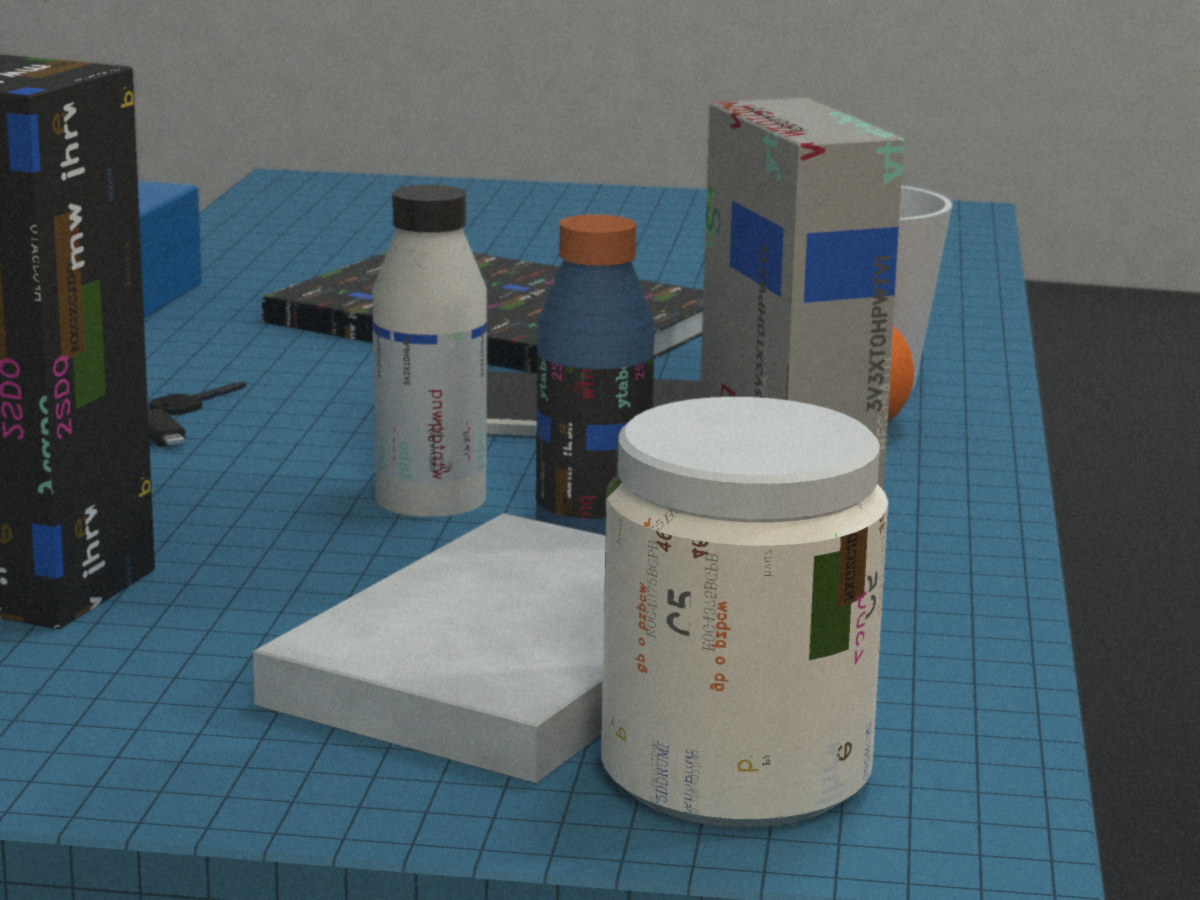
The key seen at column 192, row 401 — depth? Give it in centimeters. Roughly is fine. ~114cm
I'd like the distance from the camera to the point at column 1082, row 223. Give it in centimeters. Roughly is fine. ~390cm
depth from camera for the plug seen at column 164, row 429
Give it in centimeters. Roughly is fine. ~108cm
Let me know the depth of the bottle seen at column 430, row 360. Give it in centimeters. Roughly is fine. ~99cm
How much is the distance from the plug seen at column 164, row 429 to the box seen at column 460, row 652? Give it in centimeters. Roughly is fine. ~31cm
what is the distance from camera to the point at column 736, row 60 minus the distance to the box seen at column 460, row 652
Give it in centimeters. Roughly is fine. ~312cm
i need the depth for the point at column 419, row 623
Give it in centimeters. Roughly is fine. ~84cm
